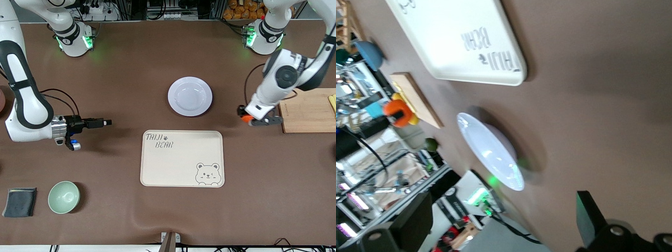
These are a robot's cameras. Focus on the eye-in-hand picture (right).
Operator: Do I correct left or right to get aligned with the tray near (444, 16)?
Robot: left
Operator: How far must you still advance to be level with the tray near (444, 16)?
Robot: ~0.258 m
